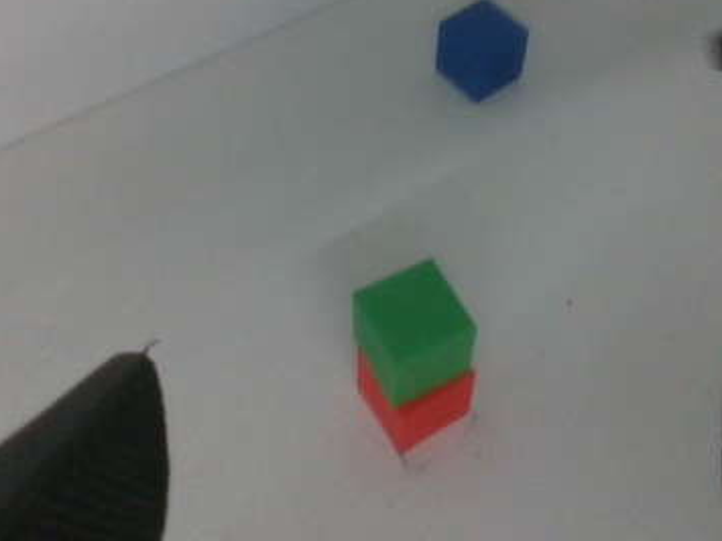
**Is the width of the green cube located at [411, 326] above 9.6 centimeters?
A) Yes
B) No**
B

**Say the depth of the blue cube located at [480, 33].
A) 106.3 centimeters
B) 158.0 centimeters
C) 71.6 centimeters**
C

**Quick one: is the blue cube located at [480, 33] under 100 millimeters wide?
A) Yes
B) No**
A

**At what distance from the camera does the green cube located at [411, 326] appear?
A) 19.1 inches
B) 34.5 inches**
A

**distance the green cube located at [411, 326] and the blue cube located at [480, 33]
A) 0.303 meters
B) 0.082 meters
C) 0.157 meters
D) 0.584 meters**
A

